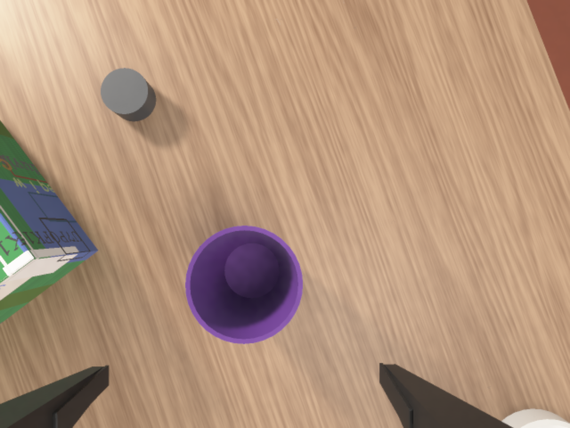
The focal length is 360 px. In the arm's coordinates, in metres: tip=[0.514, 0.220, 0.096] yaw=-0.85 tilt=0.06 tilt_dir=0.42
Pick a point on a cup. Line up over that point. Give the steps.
Cup: at (244, 284)
Going straight down, the gripper lands at: (261, 292)
Offset right in the picture ≈ -0.015 m
Offset up in the picture ≈ 0.006 m
Picture right, in the arm's axes = (cos(yaw), sin(yaw)) = (cos(-0.85), sin(-0.85)) = (0.660, -0.751)
Picture up, in the arm's axes = (-sin(yaw), cos(yaw)) = (0.751, 0.660)
Move = offset right * picture right + offset up * picture up = -0.015 * (0.660, -0.751) + 0.006 * (0.751, 0.660) = (-0.005, 0.015) m
Goal = tip + move = (0.514, 0.220) + (-0.005, 0.015) = (0.509, 0.235) m
Distance to move = sqrt((-0.005)^2 + 0.015^2) = 0.016 m
Lined up already (within 0.02 m)? 0.016 < 0.02, so yes
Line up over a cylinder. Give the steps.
Cylinder: at (128, 94)
Going straight down, the gripper lands at: (261, 292)
Offset right in the picture ≈ -0.106 m
Offset up in the picture ≈ 0.164 m
Picture right, in the arm's axes = (cos(yaw), sin(yaw)) = (cos(-0.85), sin(-0.85)) = (0.660, -0.751)
Picture up, in the arm's axes = (-sin(yaw), cos(yaw)) = (0.751, 0.660)
Move = offset right * picture right + offset up * picture up = -0.106 * (0.660, -0.751) + 0.164 * (0.751, 0.660) = (0.053, 0.188) m
Goal = tip + move = (0.514, 0.220) + (0.053, 0.188) = (0.567, 0.408) m
Distance to move = sqrt(0.053^2 + 0.188^2) = 0.195 m
Lined up already (within 0.02 m)? 0.195 >= 0.02, so no
